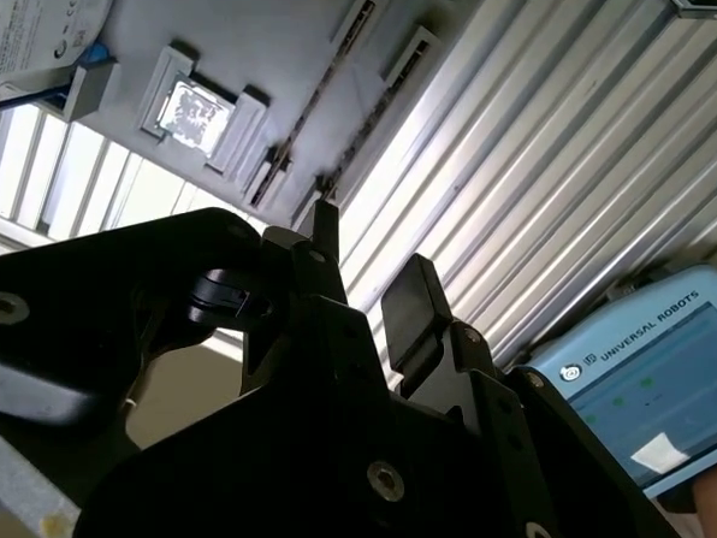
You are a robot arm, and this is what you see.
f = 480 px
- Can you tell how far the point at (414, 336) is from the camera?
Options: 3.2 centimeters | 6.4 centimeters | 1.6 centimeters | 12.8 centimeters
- 12.8 centimeters
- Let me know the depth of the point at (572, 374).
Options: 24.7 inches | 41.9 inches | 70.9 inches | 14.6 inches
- 14.6 inches
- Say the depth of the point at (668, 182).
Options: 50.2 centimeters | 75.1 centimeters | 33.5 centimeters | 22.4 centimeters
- 33.5 centimeters
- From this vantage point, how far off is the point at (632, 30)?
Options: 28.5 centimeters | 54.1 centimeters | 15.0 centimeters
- 28.5 centimeters
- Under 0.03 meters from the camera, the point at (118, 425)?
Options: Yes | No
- No
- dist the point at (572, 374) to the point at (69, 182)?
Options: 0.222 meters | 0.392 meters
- 0.392 meters
